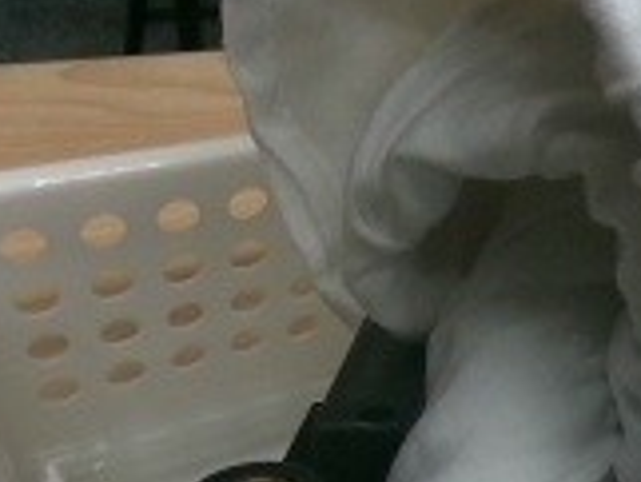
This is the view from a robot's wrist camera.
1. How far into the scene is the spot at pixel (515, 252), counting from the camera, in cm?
Approximately 8.3 centimetres.
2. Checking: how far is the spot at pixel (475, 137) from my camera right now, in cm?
Approximately 7.4 centimetres.
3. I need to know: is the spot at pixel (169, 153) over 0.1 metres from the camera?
Yes.
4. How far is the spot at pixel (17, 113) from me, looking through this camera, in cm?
Approximately 31.8 centimetres.
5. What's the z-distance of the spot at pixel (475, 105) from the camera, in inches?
Approximately 3.0 inches.
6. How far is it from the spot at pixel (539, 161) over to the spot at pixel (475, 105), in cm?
Approximately 0.8 centimetres.
